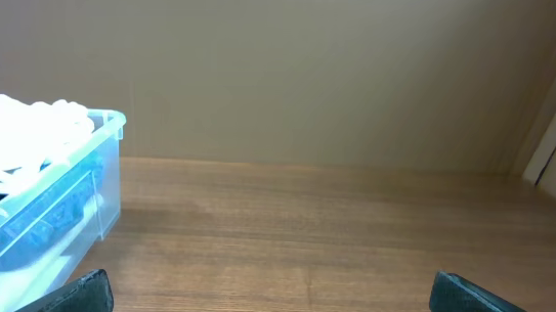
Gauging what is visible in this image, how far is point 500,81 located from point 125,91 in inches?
26.00

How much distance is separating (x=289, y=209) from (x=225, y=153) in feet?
0.638

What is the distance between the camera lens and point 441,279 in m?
0.091

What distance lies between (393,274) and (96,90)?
54.4cm

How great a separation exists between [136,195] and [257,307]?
272 millimetres

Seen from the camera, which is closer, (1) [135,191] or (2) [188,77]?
(1) [135,191]

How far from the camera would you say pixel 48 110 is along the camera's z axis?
37.3cm

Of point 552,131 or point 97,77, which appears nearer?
point 97,77

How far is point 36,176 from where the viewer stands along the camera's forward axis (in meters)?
0.254

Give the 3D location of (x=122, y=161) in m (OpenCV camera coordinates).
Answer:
(-0.280, 0.009, 0.597)

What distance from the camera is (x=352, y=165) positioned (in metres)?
0.647

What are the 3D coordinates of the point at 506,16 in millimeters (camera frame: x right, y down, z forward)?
(376, -229, 547)

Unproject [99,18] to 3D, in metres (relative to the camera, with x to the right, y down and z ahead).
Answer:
(-0.279, -0.215, 0.524)

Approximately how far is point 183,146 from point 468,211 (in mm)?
502

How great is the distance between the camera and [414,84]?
0.588 m

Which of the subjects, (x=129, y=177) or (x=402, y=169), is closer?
(x=129, y=177)

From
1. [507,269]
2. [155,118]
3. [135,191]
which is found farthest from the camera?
[155,118]

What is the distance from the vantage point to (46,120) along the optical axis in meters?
0.361

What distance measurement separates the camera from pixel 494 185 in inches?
24.64

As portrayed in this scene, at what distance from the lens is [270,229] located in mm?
443

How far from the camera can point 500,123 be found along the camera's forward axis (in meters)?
0.626

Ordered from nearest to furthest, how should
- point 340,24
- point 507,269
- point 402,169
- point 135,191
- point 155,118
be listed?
point 507,269, point 135,191, point 340,24, point 155,118, point 402,169

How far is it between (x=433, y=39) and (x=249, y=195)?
401 millimetres
